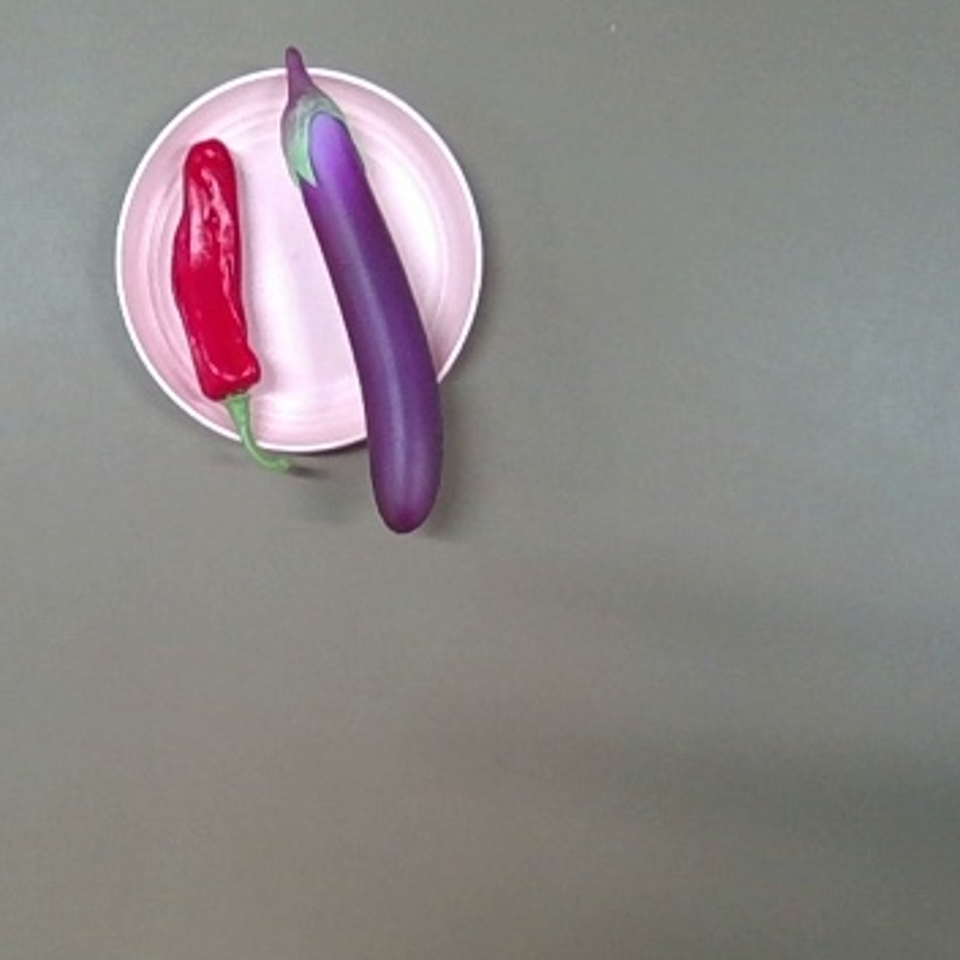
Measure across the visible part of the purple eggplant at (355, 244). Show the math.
Real size ≈ 22.9 cm
Edges: (312, 80), (427, 514)
Size in pixels = sqrt((427 - 312)^2 + (514 - 80)^2) = 449 px
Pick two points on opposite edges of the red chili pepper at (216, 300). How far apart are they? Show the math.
Real size ≈ 15.5 cm
Edges: (189, 151), (243, 443)
Size in pixels = sqrt((243 - 189)^2 + (443 - 151)^2) = 297 px
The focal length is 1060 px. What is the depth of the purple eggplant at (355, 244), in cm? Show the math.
Distance = focal length * real size / size in pixels = 1060 * 22.9 / 449 = 54.1 cm
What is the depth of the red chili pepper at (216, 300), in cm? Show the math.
Distance = focal length * real size / size in pixels = 1060 * 15.5 / 297 = 55.3 cm
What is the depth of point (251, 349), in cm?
59.9
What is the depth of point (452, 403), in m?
0.602
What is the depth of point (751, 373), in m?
0.590
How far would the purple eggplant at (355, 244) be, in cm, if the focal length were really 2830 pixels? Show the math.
Distance = focal length * real size / size in pixels = 2830 * 22.9 / 449 = 144.3 cm
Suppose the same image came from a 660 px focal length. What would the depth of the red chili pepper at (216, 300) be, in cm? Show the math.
Distance = focal length * real size / size in pixels = 660 * 15.5 / 297 = 34.4 cm
